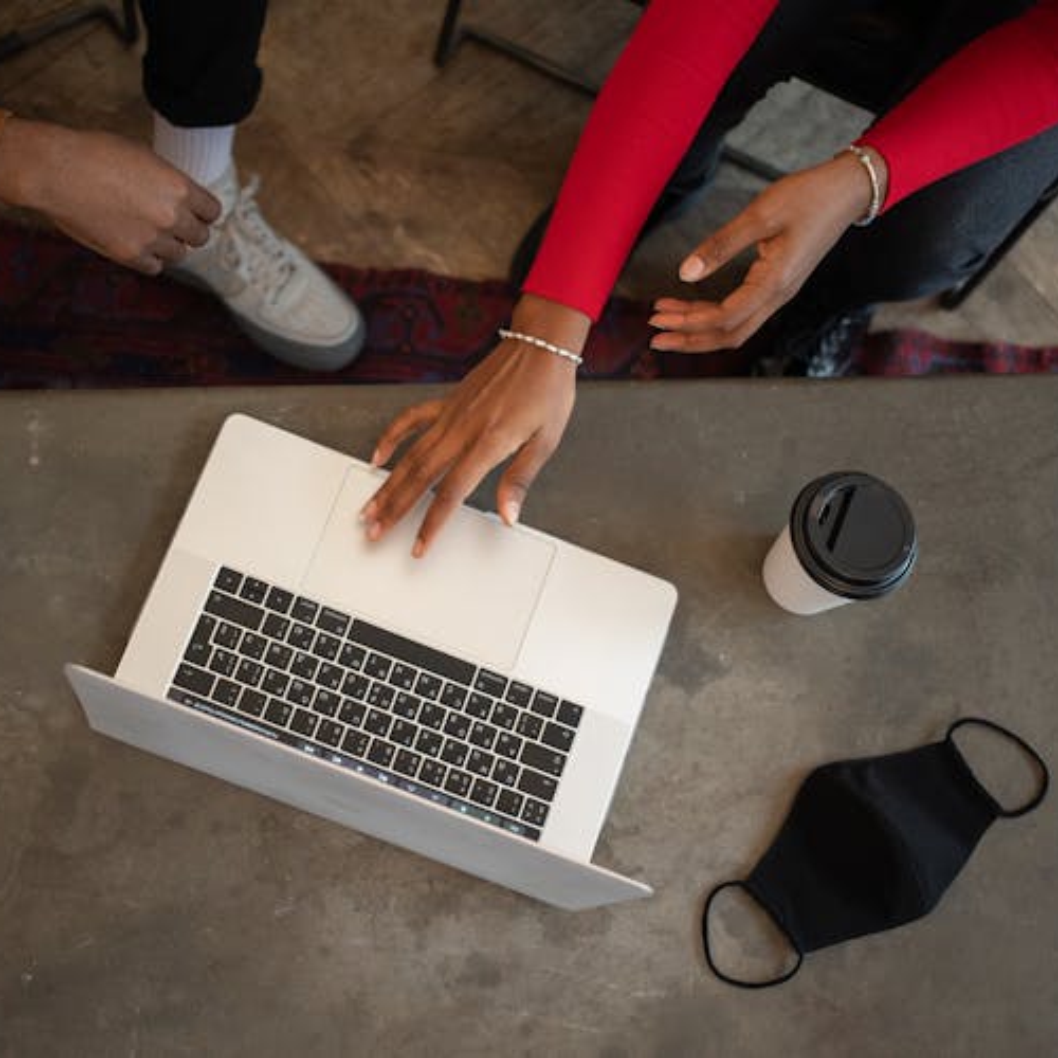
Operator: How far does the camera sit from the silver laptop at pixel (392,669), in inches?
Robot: 42 in
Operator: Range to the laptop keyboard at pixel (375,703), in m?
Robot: 1.07 m
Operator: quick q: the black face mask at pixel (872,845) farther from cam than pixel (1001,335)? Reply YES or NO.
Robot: NO
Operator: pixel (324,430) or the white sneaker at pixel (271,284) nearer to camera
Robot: pixel (324,430)
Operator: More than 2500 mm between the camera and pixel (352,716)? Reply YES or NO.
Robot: NO
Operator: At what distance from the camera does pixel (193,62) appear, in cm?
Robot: 147 cm
